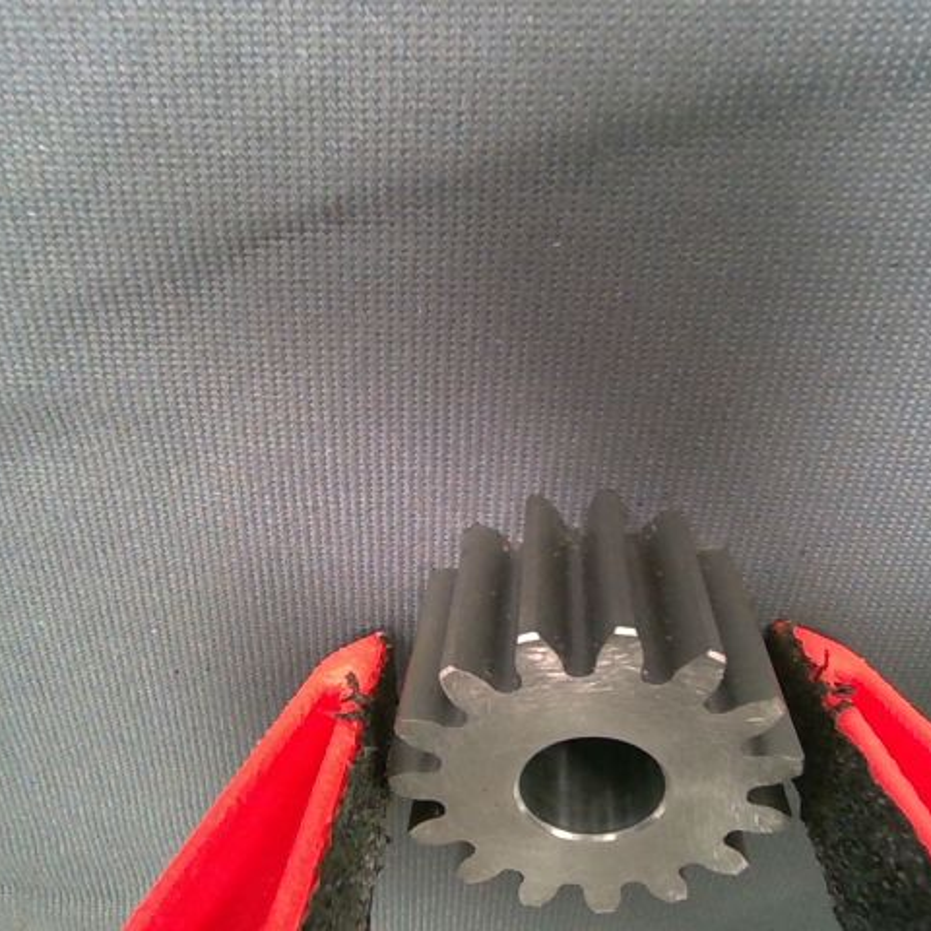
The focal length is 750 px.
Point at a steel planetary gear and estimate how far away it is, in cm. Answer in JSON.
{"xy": [594, 728], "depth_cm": 6.9}
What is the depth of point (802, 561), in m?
0.090
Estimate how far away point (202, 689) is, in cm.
10.2
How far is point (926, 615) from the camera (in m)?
0.093
